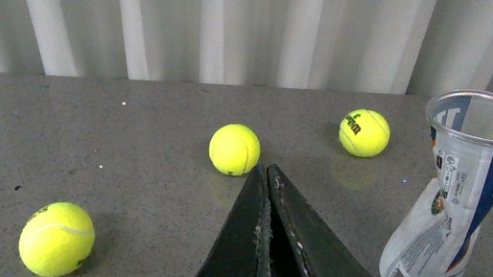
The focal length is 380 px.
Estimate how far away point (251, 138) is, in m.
0.492
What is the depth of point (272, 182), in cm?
8.9
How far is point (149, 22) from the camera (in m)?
0.656
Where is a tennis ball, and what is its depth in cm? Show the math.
Position in the image: (58, 236)
Edge pixels: (32, 215), (81, 264)
Apparent size = sqrt((81 - 32)^2 + (264 - 215)^2) = 69 px
Actual size ≈ 6.6 cm
Depth = focal length * actual size / apparent size = 380 * 6.6 / 69 = 36.3 cm
